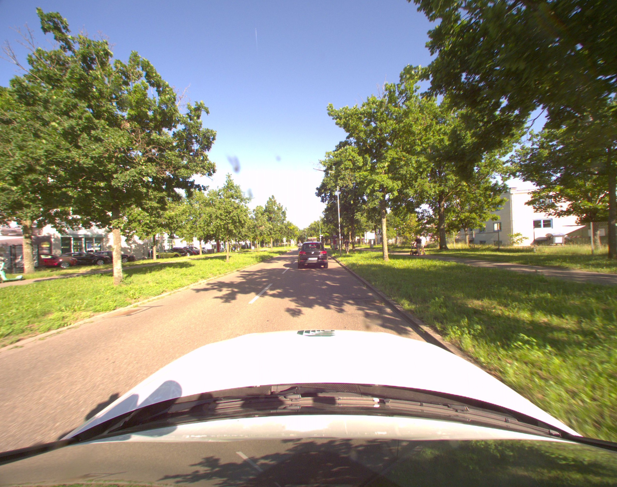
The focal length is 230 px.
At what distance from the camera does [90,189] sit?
365 inches

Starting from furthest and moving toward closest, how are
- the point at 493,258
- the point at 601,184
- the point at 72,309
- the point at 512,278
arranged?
the point at 601,184
the point at 493,258
the point at 512,278
the point at 72,309

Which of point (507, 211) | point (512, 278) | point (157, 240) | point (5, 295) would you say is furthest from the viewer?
point (157, 240)

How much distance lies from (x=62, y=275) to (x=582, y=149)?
23004mm

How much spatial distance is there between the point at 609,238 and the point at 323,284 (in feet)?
83.3

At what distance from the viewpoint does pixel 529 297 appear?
5.06 meters

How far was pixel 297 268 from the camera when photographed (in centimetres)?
1404

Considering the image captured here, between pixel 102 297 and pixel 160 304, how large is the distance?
2.19 meters

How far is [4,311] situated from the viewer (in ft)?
19.9

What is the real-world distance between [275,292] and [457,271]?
7.33m

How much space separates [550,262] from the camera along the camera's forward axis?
9624 millimetres

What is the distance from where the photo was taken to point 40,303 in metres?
6.55

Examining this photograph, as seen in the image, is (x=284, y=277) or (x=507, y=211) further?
(x=507, y=211)

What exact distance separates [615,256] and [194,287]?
62.8 feet

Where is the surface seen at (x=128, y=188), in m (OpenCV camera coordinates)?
(-7.02, -2.02, 8.79)

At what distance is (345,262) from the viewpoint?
602 inches

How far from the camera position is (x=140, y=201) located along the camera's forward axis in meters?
10.3

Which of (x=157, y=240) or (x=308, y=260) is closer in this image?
(x=308, y=260)

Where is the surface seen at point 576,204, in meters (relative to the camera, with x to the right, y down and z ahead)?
(15.59, -2.18, 13.67)

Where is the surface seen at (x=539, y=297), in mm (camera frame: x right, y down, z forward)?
(5016, 1212, 5117)

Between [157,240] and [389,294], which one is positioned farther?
[157,240]

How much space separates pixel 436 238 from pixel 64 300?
34430 mm

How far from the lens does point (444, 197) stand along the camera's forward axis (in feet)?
70.0
